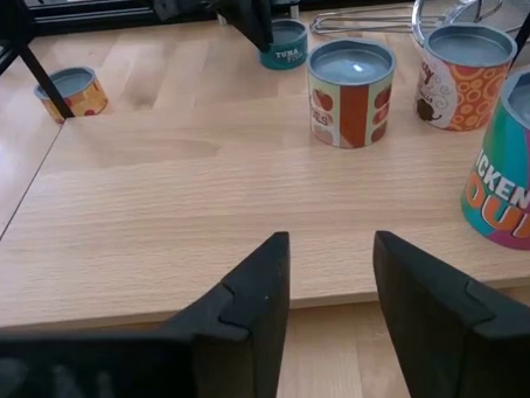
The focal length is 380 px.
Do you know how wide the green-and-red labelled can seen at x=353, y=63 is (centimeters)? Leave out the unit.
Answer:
5.7
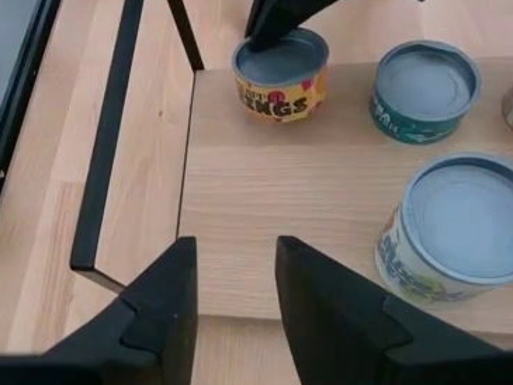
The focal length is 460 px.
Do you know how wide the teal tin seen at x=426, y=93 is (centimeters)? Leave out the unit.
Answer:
6.2
